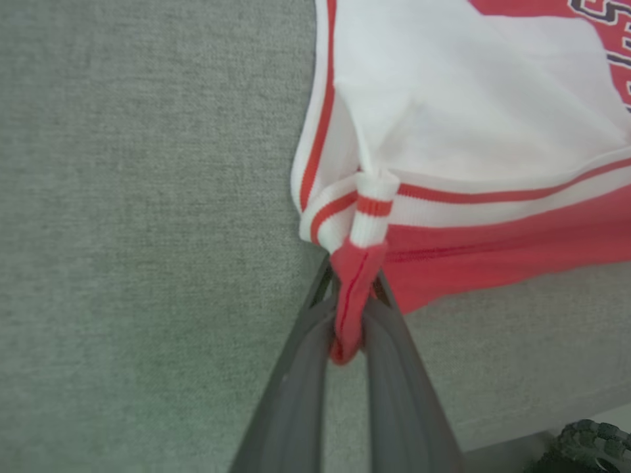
By my estimate, the surface at 421,85 is 0.13 metres from the camera.
Of the surface at 102,282 and the surface at 445,137, the lower depth value goes to the surface at 102,282.
By my estimate, the surface at 165,17 is 0.12 metres from the camera.
The surface at 560,203 has a depth from the camera of 0.13 metres.
The camera is separated from the surface at 126,228 by 0.10 metres.
